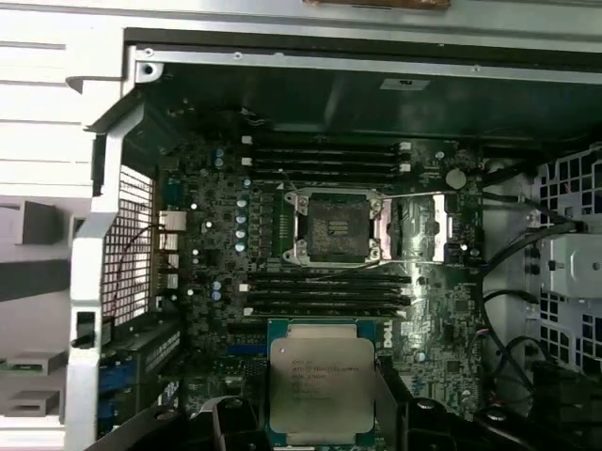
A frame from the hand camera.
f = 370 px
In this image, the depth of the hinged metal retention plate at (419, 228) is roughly 35.9 cm.
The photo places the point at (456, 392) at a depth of 35.6 cm.
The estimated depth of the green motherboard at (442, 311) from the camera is 35.9 cm.
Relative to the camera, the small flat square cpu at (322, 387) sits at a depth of 15.0 cm.
